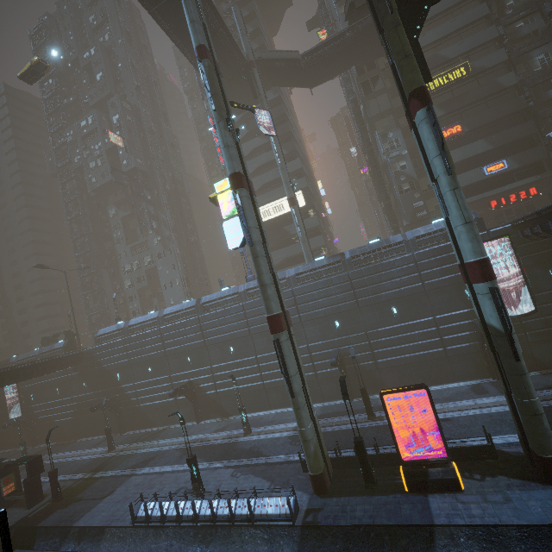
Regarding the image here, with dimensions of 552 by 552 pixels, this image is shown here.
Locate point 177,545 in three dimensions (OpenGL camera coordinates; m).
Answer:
(-5.52, -15.05, -15.41)

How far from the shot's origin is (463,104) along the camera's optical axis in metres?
32.3

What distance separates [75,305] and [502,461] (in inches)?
3258

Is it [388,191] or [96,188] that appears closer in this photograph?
[388,191]

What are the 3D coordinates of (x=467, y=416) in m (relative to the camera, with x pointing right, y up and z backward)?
(13.04, -9.52, -18.75)

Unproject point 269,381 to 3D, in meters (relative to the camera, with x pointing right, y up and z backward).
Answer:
(-0.70, -11.37, -29.70)

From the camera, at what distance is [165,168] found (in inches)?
2335

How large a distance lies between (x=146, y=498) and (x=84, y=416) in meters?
26.4

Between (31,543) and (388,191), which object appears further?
(388,191)

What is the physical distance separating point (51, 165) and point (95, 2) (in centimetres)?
3615

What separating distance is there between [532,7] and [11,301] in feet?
348

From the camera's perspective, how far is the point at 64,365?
120 feet

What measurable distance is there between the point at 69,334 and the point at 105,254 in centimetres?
1918

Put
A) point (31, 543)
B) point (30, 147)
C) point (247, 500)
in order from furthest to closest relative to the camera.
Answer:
1. point (30, 147)
2. point (31, 543)
3. point (247, 500)

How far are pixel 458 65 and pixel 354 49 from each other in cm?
1230

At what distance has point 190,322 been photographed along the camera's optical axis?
33094 millimetres

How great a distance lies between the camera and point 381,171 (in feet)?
126

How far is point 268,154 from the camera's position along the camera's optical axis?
139 ft

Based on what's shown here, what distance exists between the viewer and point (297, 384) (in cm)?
1570

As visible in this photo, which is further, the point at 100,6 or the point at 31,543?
the point at 100,6

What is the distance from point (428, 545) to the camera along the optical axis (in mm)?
11469

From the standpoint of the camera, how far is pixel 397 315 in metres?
25.8

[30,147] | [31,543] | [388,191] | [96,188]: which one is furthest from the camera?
[30,147]
